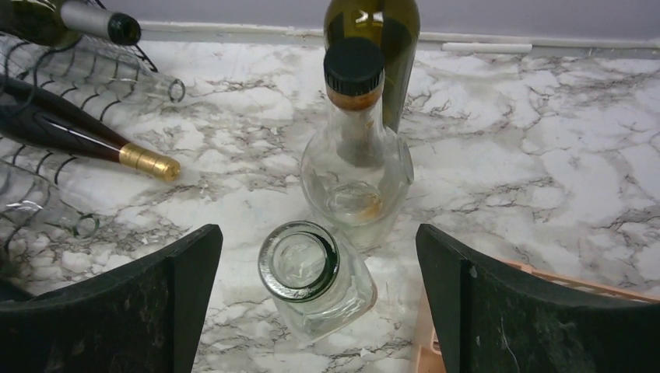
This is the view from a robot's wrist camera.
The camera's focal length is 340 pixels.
Question: If I tell you to grab whichever is farther left in the image, which do you take, the gold cap located at (138,158) or the green wine bottle located at (377,19)?
A) the gold cap
B) the green wine bottle
Answer: A

Question: Sweeping the gold cap located at (138,158) closer to the dark cap located at (353,61): fingers go on which side of the gold cap located at (138,158), left or right, in the camera view?
A) left
B) right
Answer: A

Question: Taking the top-left corner as the origin, which would have the minimum y pixel coordinate, the dark cap located at (353,61) or the gold cap located at (138,158)?
A) the dark cap
B) the gold cap
Answer: A

